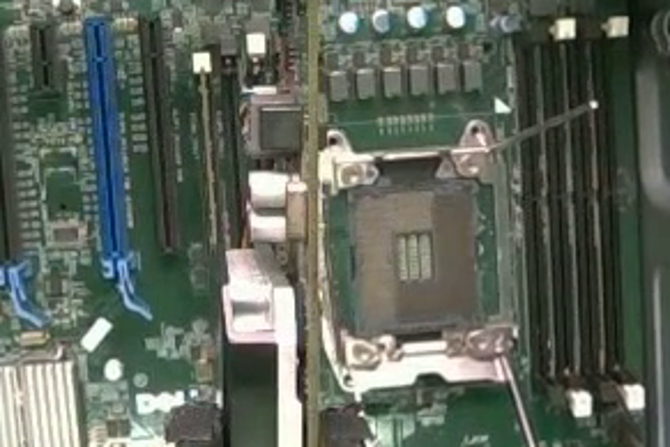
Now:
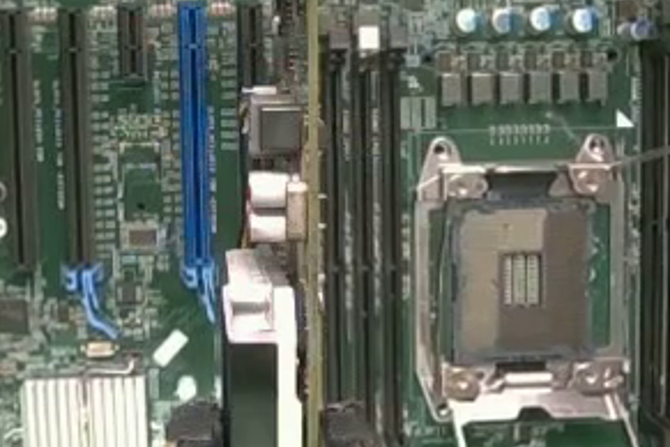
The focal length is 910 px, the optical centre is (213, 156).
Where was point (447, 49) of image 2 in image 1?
[335, 49]
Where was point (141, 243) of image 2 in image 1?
[65, 240]
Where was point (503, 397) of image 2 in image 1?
[402, 365]
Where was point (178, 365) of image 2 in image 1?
[104, 350]
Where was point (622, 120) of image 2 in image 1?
[500, 107]
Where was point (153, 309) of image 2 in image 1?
[78, 300]
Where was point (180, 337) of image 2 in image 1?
[105, 324]
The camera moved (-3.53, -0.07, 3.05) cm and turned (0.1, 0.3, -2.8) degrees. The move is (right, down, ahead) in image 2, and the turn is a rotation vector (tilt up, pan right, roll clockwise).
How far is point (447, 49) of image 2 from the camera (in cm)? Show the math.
Match in image 1: (335, 49)
Lens distortion: small
With the camera's turn undone = (335, 49) rotated by (-0.1, -0.3, 2.8) degrees = (335, 57)
Shift in x = 335 - 447 = -112 px
Pixels from centre = 335 - 213 = 122 px
Depth = (focal length * move right - pixels from centre * move ahead) / shift = (910 * (-3.53) - 122 * 3.05) / (-112) = (-3212.3 - 372.1) / (-112) = -3584.4 / (-112) = 32.0 cm
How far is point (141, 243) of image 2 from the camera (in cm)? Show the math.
Match in image 1: (65, 240)
Lens distortion: small
With the camera's turn undone = (65, 240) rotated by (-0.1, -0.3, 2.8) degrees = (56, 234)
Shift in x = 56 - 141 = -85 px
Pixels from centre = 56 - 213 = -157 px
Depth = (focal length * move right - pixels from centre * move ahead) / shift = (910 * (-3.53) - (-157) * 3.05) / (-85) = (-3212.3 - (-478.85)) / (-85) = -2733.45 / (-85) = 32.2 cm
